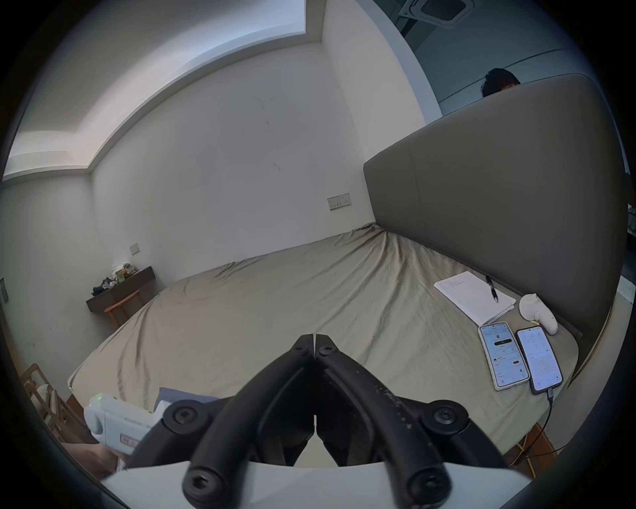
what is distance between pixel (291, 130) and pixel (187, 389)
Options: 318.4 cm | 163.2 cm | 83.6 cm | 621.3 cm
163.2 cm
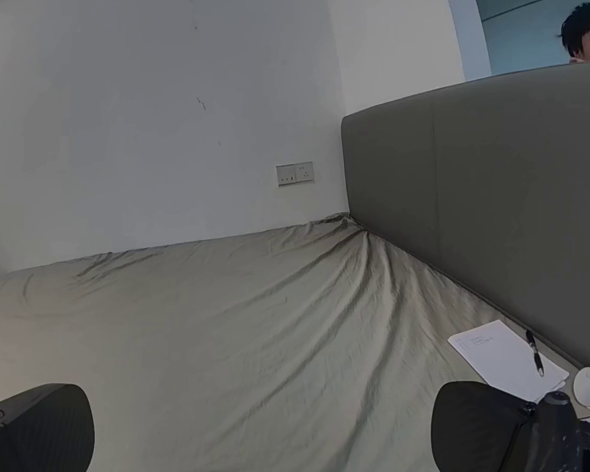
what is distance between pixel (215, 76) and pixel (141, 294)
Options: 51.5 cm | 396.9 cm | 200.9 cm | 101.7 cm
101.7 cm
